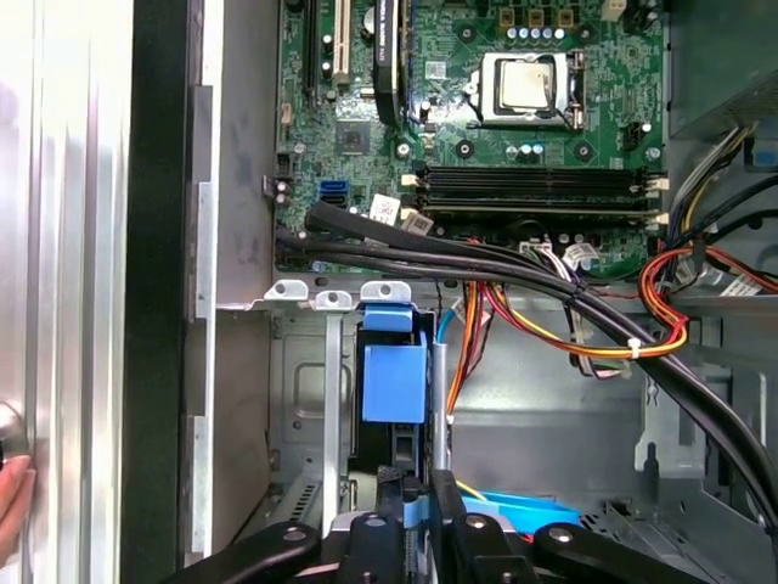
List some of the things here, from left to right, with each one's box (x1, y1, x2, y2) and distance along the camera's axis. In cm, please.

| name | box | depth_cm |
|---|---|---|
| green motherboard | [276, 0, 664, 279] | 30.7 |
| black cable bundle | [278, 203, 778, 534] | 23.3 |
| black RAM slot | [303, 0, 321, 107] | 29.9 |
| bright blue plastic part | [362, 335, 428, 423] | 16.3 |
| bright blue plastic part | [362, 304, 413, 332] | 15.9 |
| black RAM slot | [417, 197, 653, 217] | 29.7 |
| black RAM slot | [419, 167, 645, 201] | 29.6 |
| orange yellow wire bundle | [447, 247, 778, 414] | 26.5 |
| silver CPU processor | [464, 52, 585, 129] | 29.9 |
| black cable bundle | [666, 175, 778, 249] | 28.6 |

